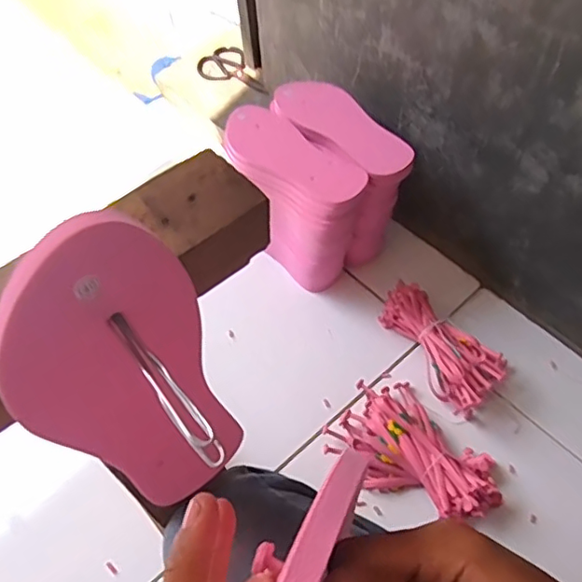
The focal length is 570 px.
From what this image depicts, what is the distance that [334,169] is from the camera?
0.764 meters

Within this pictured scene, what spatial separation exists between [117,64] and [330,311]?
3.358 feet

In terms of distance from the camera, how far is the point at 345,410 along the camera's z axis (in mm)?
787

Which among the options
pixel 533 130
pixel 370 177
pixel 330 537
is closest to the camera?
pixel 330 537

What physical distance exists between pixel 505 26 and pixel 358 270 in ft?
1.404

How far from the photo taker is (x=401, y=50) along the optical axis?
2.535 feet

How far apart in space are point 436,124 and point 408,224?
0.214 meters

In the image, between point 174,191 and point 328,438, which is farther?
point 328,438

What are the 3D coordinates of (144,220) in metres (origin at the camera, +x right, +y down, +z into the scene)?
(-0.074, -0.036, 0.289)

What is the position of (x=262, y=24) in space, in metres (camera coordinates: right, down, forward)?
(-0.049, -0.458, 0.983)

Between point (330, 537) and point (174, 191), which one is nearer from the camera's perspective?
point (330, 537)

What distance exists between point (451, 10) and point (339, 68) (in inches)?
9.45

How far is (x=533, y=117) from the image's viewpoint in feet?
2.213

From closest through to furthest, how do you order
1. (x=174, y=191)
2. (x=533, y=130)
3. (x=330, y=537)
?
(x=330, y=537), (x=174, y=191), (x=533, y=130)

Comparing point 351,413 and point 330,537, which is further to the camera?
point 351,413

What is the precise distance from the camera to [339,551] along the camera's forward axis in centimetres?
22.5

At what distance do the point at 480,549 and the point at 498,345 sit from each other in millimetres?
672

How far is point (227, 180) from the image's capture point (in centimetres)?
30.3

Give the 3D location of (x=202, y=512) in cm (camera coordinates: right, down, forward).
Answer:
(-3.1, 7.7, 19.9)

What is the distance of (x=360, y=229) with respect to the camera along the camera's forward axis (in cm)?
85.1

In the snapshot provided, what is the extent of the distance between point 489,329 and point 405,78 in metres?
0.387

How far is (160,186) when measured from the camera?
0.304 metres

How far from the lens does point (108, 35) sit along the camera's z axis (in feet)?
5.416
